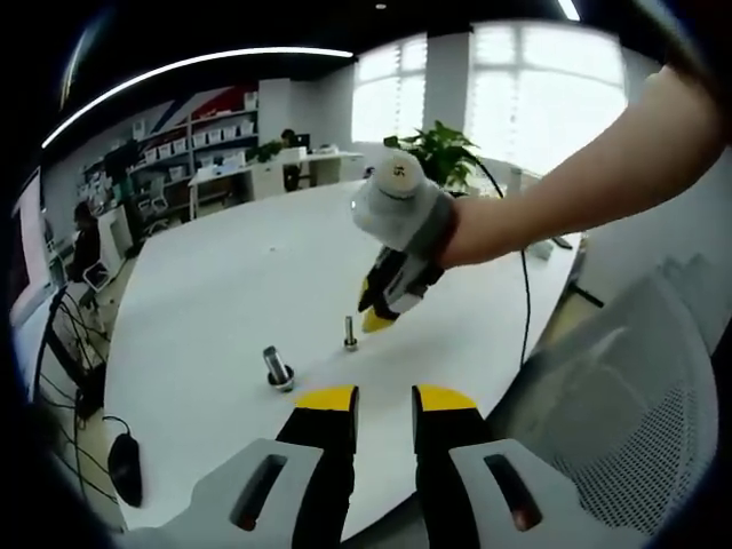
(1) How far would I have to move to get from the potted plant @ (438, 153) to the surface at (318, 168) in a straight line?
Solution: 328 cm
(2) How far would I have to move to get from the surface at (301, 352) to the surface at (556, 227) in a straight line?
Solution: 34 cm
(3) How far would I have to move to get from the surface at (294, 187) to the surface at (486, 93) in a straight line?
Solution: 316 cm
